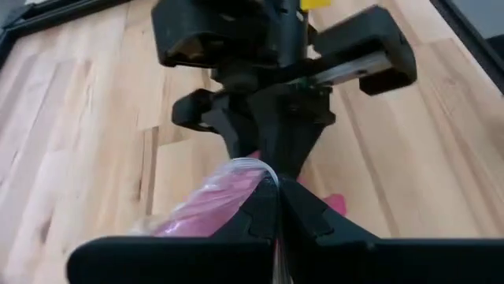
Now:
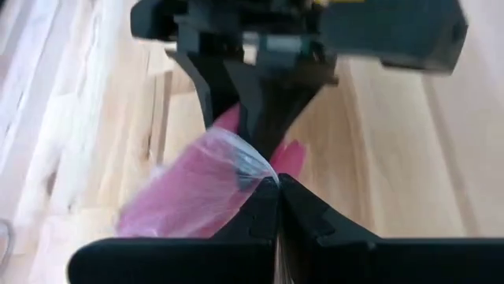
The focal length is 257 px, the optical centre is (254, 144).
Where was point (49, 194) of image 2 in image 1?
[43, 241]
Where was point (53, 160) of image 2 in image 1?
[47, 210]
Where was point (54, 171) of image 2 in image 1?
[49, 220]
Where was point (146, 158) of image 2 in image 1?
[137, 200]
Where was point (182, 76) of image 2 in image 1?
[168, 130]
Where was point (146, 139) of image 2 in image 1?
[137, 183]
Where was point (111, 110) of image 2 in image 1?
[104, 161]
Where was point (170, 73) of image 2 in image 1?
[157, 128]
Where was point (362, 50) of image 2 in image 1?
moved
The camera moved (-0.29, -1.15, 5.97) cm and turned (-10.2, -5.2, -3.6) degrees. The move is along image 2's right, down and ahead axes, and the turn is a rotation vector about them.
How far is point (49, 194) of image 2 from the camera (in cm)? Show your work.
In image 1: (43, 241)
Lens distortion: small
Without the rotation = (43, 241) rotated by (10.2, 5.2, 3.6) degrees = (84, 176)
Shift in x = 84 - 49 = 35 px
Pixels from centre = 84 - 254 = -170 px
Depth = (focal length * move right - pixels from centre * move ahead) / shift = (257 * (-0.29) - (-170) * 5.97) / 35 = (-74.53 - (-1014.9)) / 35 = 940.37 / 35 = 26.9 cm
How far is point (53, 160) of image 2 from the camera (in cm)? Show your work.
In image 1: (47, 210)
Lens distortion: small
Without the rotation = (47, 210) rotated by (10.2, 5.2, 3.6) degrees = (85, 149)
Shift in x = 85 - 53 = 32 px
Pixels from centre = 85 - 254 = -169 px
Depth = (focal length * move right - pixels from centre * move ahead) / shift = (257 * (-0.29) - (-169) * 5.97) / 32 = (-74.53 - (-1008.93)) / 32 = 934.4 / 32 = 29.2 cm
